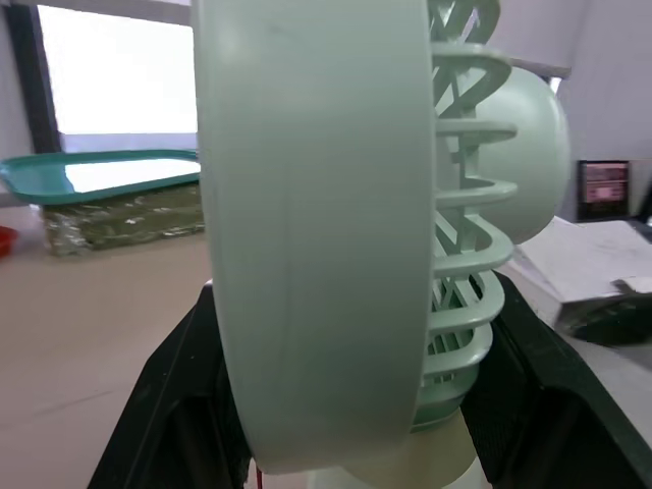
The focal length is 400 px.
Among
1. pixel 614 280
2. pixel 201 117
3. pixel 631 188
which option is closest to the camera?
pixel 201 117

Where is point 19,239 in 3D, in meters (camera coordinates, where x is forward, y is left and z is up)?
(0.432, 0.338, 0.000)

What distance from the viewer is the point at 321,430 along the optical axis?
0.202 feet

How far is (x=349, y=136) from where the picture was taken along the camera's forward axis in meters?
0.055

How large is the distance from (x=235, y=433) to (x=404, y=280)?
0.037 metres

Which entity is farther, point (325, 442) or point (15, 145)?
point (15, 145)

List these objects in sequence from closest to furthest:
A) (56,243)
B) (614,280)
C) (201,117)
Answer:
(201,117), (614,280), (56,243)

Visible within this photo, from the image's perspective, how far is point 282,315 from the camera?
0.058 metres

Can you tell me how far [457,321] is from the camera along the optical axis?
0.061 m

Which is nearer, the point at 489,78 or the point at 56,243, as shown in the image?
the point at 489,78

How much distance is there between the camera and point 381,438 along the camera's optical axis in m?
0.064

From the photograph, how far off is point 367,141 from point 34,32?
2.258 ft

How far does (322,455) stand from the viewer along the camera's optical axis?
0.066 m

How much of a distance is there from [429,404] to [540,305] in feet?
0.919

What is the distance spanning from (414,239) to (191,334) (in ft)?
0.137

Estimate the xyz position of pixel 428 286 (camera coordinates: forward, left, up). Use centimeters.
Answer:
(5.6, -1.4, -0.6)

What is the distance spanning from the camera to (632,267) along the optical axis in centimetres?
32.3

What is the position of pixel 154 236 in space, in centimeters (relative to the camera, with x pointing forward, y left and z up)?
(44.5, 19.3, 0.4)

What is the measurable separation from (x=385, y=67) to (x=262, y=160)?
22 mm

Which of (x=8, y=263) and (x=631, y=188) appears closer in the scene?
(x=8, y=263)

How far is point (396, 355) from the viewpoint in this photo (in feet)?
0.188

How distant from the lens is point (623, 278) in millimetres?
307

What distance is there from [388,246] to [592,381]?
3.9cm
